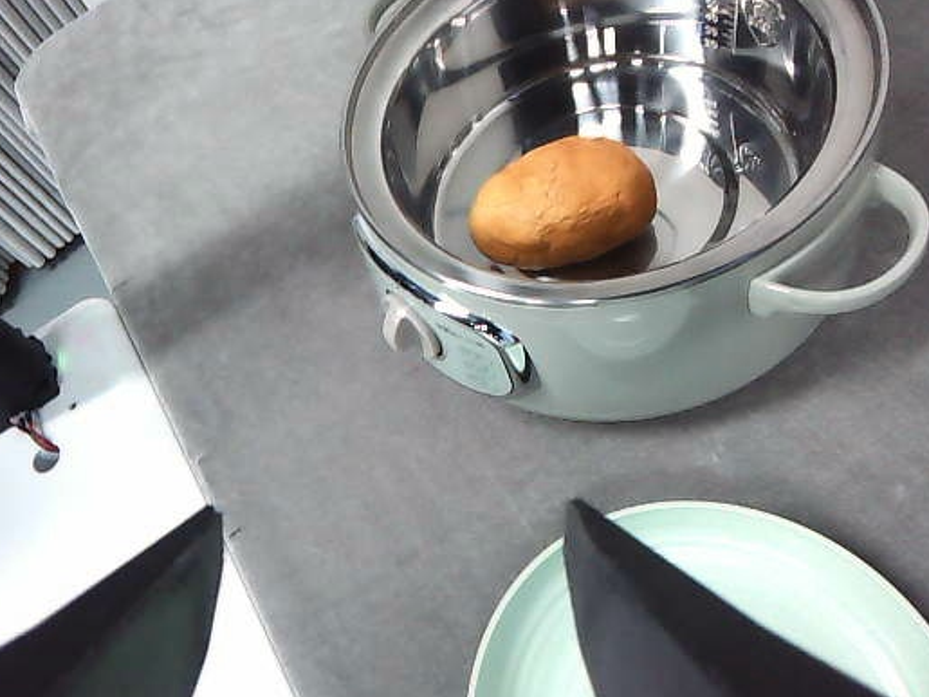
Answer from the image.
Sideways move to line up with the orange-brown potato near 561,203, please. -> Right 0.082 meters
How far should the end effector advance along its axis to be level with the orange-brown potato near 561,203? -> Approximately 0.282 meters
